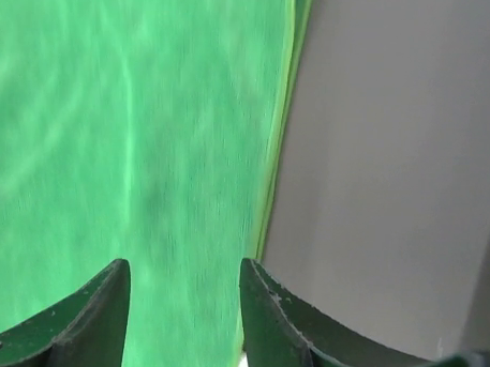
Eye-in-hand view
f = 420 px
Q1. Does the green towel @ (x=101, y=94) appear on the right-hand side relative to the gripper?
Options: No | Yes
A1. No

Q2. Estimate depth: the green towel.
Options: 5.9 inches | 10.3 inches | 18.1 inches
A2. 10.3 inches

